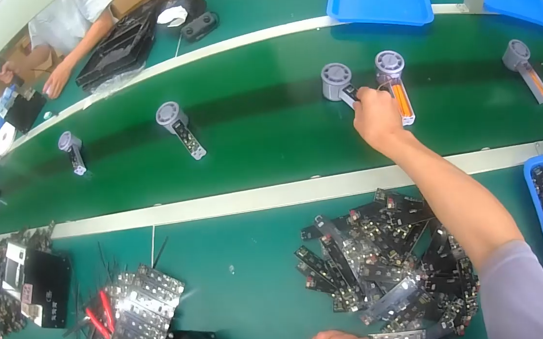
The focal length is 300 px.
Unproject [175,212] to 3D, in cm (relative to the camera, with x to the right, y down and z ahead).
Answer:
(-19.3, 8.4, 57.3)

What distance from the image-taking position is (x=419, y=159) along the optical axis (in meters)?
0.37

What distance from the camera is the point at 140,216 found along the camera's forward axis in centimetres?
59.1

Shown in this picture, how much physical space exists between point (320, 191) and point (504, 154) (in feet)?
1.18

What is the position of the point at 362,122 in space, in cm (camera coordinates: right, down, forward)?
(14.5, -7.7, 46.1)

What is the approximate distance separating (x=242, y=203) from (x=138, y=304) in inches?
10.69

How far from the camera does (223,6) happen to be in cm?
97.1

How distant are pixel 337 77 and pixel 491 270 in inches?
16.65

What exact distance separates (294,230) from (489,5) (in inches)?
30.33

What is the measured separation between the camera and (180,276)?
1.669 ft

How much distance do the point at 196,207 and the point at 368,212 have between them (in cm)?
31.9

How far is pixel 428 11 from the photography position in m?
0.59

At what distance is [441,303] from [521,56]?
56.0 cm

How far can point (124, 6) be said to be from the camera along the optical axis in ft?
7.41

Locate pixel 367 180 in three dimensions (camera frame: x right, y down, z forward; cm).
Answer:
(15.7, 1.7, 47.7)

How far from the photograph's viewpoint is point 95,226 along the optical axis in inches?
23.85

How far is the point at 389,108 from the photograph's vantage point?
1.422ft

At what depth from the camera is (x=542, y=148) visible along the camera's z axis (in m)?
0.41
